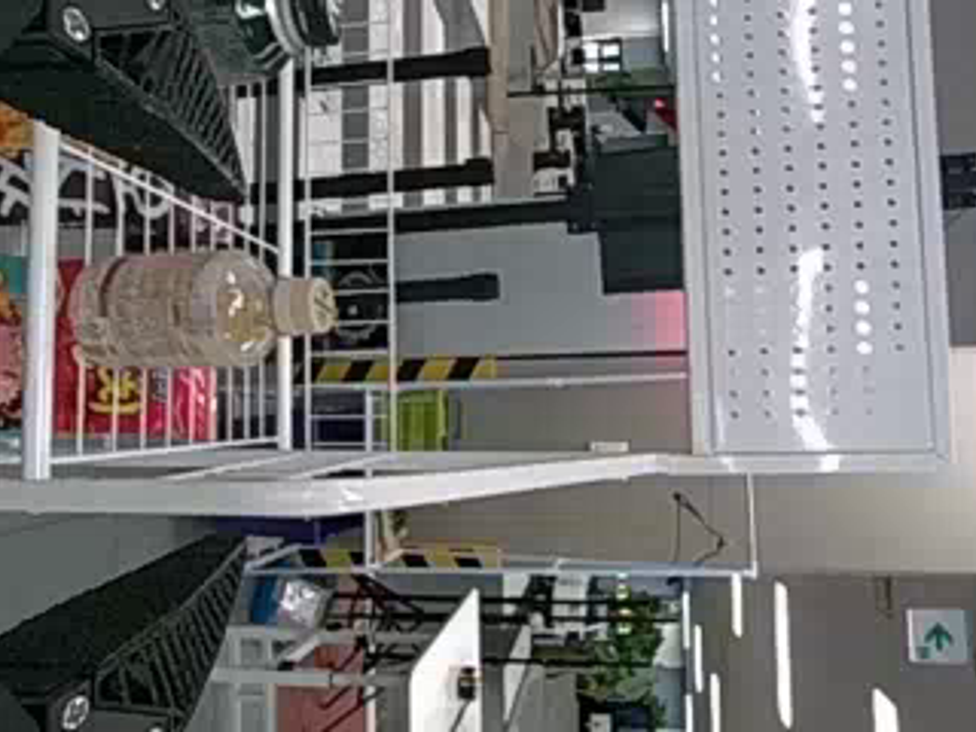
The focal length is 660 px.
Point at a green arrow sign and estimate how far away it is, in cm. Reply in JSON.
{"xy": [940, 635], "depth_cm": 258.1}
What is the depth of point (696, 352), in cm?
52.0
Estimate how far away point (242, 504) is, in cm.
29.2
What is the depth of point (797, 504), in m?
2.064
